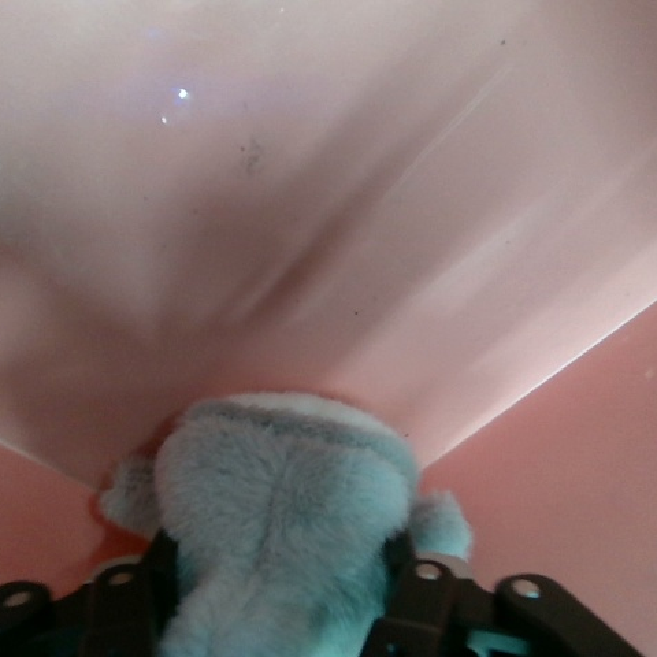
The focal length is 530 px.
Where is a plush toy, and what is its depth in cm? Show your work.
Position in the image: (281, 493)
Opposite edges: (177, 612), (391, 430)
Size in the image = √((391 − 177)² + (612 − 430)²) = 281 px
True size ≈ 7.6 cm
Depth = focal length × true size / size in the image = 530 × 7.6 / 281 = 14.3 cm
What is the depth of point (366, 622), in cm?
12.2
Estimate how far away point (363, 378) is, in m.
0.177
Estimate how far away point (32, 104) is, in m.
0.115
